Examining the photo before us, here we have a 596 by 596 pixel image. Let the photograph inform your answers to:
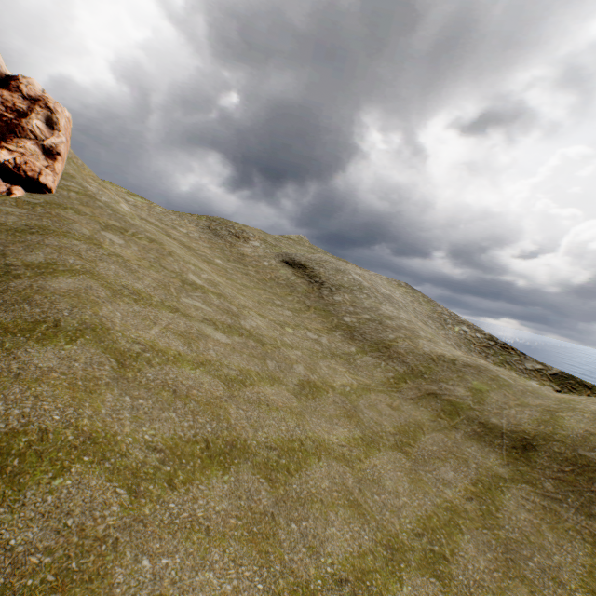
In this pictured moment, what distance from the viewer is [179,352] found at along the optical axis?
9.26 metres

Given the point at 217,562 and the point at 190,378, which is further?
the point at 190,378

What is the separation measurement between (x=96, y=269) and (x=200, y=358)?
15.9 feet

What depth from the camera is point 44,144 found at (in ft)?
52.9

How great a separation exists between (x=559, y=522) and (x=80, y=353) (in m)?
14.5

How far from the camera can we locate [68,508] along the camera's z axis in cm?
450

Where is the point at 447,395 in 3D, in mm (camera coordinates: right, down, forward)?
(7798, 5077, 15547)

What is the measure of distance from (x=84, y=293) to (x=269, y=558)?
8023 mm

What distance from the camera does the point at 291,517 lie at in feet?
21.7

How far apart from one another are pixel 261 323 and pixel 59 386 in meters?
10.4

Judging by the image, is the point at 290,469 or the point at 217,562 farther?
the point at 290,469

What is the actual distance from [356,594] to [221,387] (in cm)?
562

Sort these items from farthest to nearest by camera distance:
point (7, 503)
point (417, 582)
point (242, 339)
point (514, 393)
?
point (514, 393), point (242, 339), point (417, 582), point (7, 503)

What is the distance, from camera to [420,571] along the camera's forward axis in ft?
22.3

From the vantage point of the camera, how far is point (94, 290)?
29.7 ft

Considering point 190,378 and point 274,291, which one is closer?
point 190,378

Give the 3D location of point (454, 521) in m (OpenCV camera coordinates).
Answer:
(4.50, 6.43, 8.55)

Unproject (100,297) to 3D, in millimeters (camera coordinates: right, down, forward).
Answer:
(-5925, -14, 8922)

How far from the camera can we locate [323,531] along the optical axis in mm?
6641

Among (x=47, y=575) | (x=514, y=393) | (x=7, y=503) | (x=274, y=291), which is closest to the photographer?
(x=47, y=575)

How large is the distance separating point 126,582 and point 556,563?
10.6 meters

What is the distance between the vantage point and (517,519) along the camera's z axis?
919 centimetres

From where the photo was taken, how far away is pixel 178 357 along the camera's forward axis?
895cm
